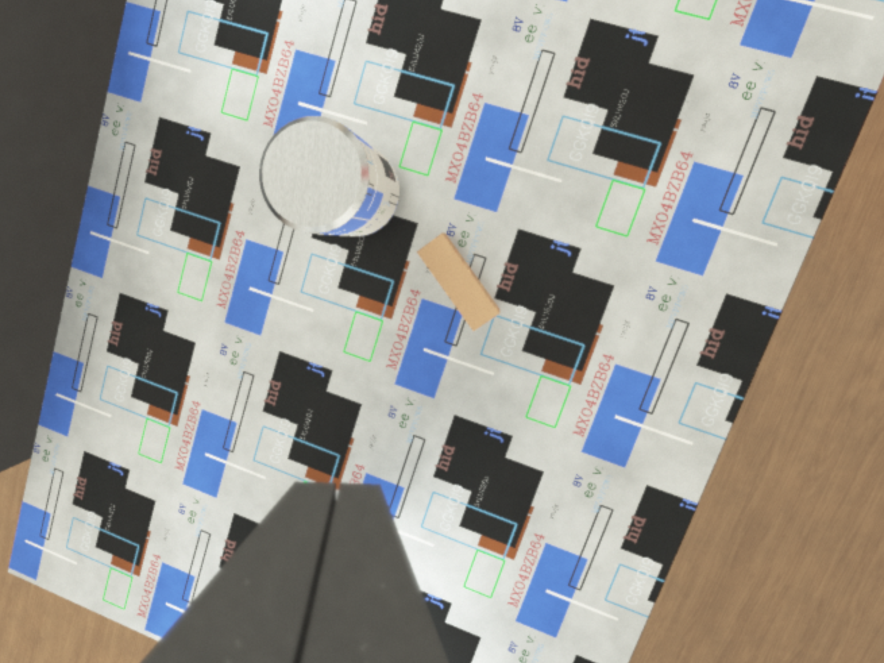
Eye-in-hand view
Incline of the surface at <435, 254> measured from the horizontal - 0 degrees
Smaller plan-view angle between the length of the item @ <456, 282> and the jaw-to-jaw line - 52 degrees
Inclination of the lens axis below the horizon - 79 degrees
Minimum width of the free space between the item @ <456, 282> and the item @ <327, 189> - 3.7 centimetres
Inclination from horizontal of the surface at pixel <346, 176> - 0 degrees
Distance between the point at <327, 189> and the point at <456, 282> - 12.9 centimetres
